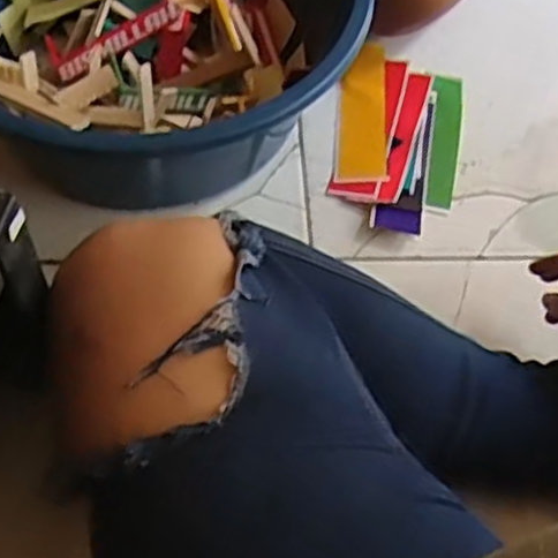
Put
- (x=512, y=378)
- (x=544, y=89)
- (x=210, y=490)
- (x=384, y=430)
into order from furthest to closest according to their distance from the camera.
(x=544, y=89)
(x=512, y=378)
(x=384, y=430)
(x=210, y=490)

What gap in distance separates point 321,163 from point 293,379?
0.304 meters

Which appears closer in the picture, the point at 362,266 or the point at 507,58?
the point at 362,266

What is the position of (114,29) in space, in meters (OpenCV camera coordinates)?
(-0.137, -0.207, 0.669)

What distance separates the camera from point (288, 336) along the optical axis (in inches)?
18.18

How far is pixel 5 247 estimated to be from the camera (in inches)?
16.88

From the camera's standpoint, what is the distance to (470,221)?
0.689 metres

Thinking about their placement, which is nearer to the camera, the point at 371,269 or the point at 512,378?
the point at 512,378

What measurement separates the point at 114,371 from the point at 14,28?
16.81 inches

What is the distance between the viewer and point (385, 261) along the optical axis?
2.190 feet

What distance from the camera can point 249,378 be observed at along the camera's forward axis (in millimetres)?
433

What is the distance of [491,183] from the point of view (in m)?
0.706

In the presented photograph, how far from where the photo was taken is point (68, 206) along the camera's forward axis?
2.200 ft

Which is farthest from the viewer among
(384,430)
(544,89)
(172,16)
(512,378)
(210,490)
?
(544,89)

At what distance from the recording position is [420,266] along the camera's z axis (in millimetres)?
667

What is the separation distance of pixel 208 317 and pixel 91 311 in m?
0.074

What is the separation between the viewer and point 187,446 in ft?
1.378

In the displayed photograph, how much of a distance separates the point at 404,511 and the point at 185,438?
119 mm

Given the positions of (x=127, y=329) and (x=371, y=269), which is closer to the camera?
(x=127, y=329)

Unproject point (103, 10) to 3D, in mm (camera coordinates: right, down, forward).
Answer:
(-146, -223, 669)

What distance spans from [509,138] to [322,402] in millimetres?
385

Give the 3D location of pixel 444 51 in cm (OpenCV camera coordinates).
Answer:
(15.7, -21.6, 76.4)

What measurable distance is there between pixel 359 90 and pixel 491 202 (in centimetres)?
16.2
